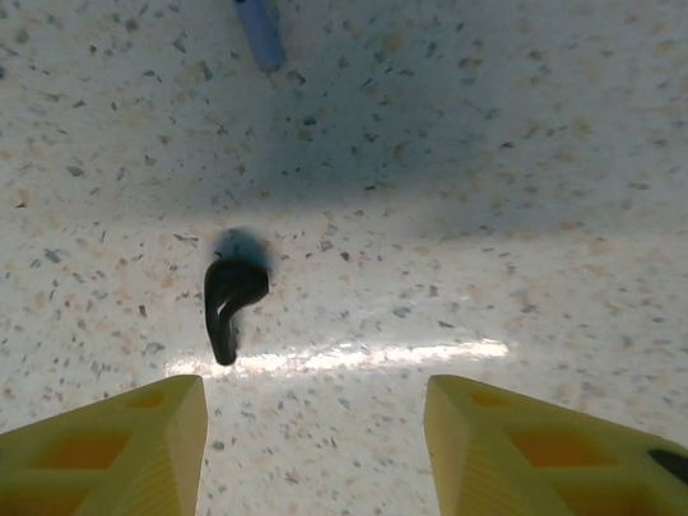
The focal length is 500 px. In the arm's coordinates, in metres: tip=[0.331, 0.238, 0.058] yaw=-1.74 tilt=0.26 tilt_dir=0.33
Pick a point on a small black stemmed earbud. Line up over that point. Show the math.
Small black stemmed earbud: at (231, 303)
Spot straight below the gripper: (334, 310)
Gap right in the image ≈ -0.024 m
Gap up in the image ≈ 0.006 m
Image right, in the arm's axes = (cos(yaw), sin(yaw)) = (cos(-1.74), sin(-1.74)) = (-0.168, -0.986)
Image up, in the arm's axes = (-sin(yaw), cos(yaw)) = (0.986, -0.168)
Move = gap right × image right + gap up × image up = -0.024 × (-0.168, -0.986) + 0.006 × (0.986, -0.168) = (0.010, 0.023) m
New position = tip + move = (0.331, 0.238) + (0.010, 0.023) = (0.341, 0.261) m
Length of the move = √(0.010² + 0.023²) = 0.025 m
Lined up before moving (within 0.02 m)? 0.025 ≥ 0.02, so no
